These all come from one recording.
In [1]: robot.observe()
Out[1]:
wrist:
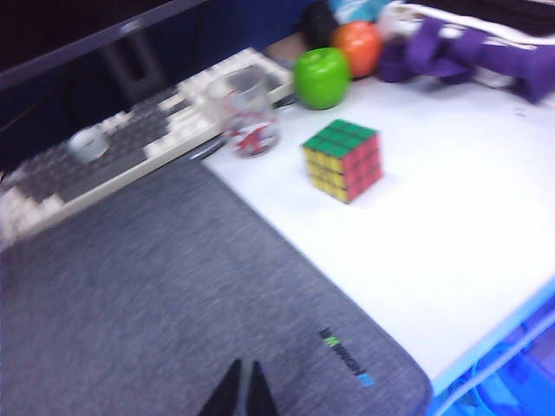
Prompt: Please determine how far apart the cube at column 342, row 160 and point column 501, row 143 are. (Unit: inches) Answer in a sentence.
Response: The cube at column 342, row 160 and point column 501, row 143 are 7.1 in apart.

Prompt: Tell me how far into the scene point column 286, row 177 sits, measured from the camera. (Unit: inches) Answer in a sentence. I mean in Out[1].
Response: From the look of it, point column 286, row 177 is 18.4 in from the camera.

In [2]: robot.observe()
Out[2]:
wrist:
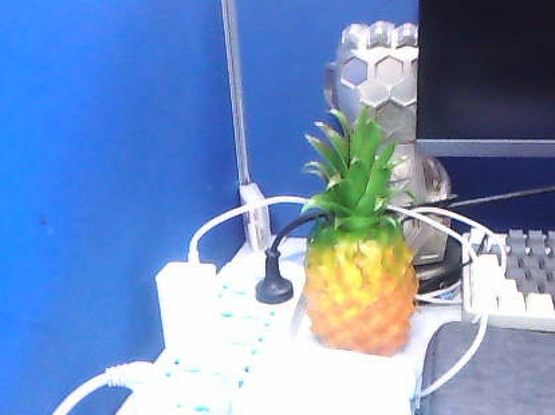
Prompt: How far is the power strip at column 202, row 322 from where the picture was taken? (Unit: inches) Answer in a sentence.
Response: The power strip at column 202, row 322 is at a depth of 20.4 in.

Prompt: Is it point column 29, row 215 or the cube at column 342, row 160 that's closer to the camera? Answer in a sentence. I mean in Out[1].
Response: Between point column 29, row 215 and the cube at column 342, row 160, the one more in the foreground is the cube at column 342, row 160.

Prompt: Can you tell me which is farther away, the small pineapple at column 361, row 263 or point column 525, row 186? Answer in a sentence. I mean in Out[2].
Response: Seen from the camera, of the small pineapple at column 361, row 263 and point column 525, row 186 the further one is point column 525, row 186.

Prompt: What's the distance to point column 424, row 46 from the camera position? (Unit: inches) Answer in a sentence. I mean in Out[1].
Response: Point column 424, row 46 has a depth from the camera of 19.4 in.

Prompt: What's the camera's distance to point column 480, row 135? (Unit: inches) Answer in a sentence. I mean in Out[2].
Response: Point column 480, row 135 sits 21.0 in from the camera.

